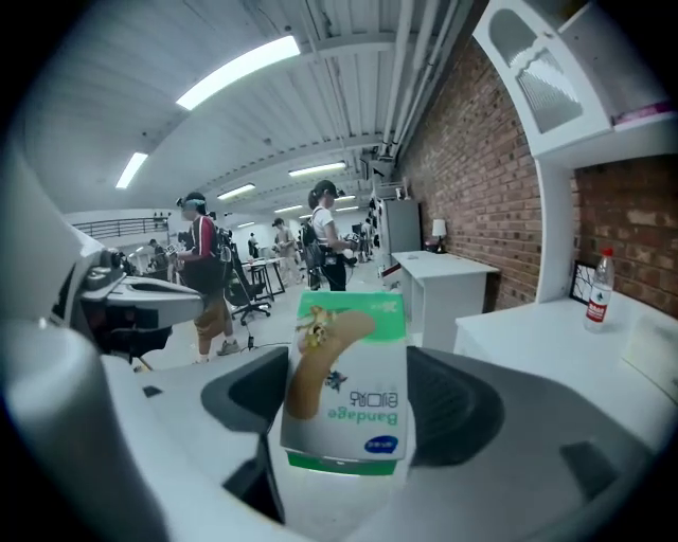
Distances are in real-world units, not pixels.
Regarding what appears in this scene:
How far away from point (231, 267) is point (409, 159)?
10.313ft

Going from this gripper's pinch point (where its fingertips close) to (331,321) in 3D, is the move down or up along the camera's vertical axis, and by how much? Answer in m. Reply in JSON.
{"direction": "up", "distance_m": 0.023}

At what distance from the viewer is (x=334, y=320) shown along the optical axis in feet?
0.295

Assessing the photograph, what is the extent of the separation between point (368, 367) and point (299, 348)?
0.128 feet

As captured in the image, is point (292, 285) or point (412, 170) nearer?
point (412, 170)

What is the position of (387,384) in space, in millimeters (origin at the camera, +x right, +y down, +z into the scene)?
(22, 59, 70)

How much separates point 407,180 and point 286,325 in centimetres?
326.9

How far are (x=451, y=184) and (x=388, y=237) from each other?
1240 mm

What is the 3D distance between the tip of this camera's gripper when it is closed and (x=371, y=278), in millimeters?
3712

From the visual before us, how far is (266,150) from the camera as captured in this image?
99.78 inches

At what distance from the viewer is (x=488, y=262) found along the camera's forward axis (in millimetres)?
969

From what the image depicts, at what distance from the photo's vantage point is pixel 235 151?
2.253 metres

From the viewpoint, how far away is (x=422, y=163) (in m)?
1.904

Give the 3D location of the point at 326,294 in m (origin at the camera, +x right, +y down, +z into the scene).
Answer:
(-0.011, 0.015, 0.098)

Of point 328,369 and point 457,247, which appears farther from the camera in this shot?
point 457,247

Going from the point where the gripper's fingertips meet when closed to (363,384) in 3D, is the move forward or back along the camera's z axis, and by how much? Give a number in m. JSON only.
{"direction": "back", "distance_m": 0.036}

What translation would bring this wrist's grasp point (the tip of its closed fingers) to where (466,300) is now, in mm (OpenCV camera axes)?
(843, 152, 827)

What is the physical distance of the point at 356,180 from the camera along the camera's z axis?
417.7 cm

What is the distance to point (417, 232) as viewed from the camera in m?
2.366

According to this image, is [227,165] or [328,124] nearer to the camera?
[328,124]

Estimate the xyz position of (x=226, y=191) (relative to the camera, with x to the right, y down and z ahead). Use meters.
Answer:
(-3.100, -2.077, 3.363)

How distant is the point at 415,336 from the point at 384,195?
8.343 ft

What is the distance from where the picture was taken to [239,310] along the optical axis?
2297 mm

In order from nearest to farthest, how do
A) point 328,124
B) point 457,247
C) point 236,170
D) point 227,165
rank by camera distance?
point 457,247
point 328,124
point 227,165
point 236,170

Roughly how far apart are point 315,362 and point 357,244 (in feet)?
4.525

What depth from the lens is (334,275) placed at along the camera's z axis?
1.407m

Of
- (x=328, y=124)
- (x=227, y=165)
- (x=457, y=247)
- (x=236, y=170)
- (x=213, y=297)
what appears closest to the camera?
(x=213, y=297)
